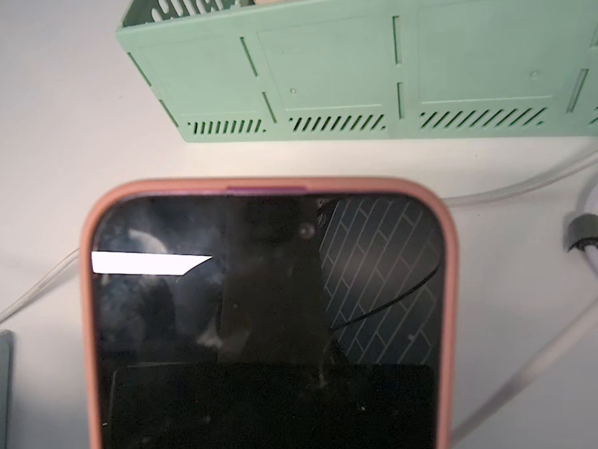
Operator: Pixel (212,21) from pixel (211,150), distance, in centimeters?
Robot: ~9.8 centimeters
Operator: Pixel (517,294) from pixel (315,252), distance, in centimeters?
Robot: ~15.9 centimeters
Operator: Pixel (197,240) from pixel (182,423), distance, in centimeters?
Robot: ~3.4 centimeters
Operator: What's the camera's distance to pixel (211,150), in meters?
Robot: ~0.309 meters
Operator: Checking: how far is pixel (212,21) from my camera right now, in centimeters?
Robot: ~22.7 centimeters
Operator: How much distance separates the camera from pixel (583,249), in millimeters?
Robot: ~206 millimeters
